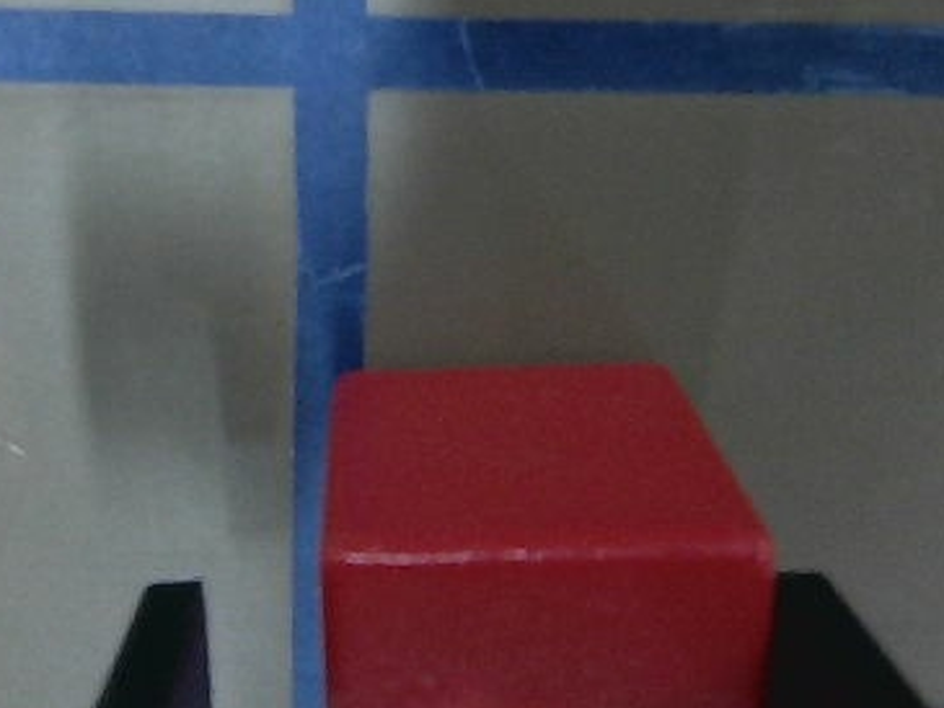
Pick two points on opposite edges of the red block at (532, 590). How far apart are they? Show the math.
True size ≈ 4.9 cm
Edge pixels: (324, 590), (772, 590)
Apparent size = 772 − 324 = 448 px
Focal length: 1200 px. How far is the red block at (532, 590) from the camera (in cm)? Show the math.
Distance = focal length × true size / apparent size = 1200 × 4.9 / 448 = 13.1 cm
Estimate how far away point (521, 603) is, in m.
0.13
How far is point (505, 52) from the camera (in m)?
0.17
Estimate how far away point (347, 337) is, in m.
0.18
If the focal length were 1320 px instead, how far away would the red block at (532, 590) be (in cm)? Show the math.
Distance = focal length × true size / apparent size = 1320 × 4.9 / 448 = 14.4 cm
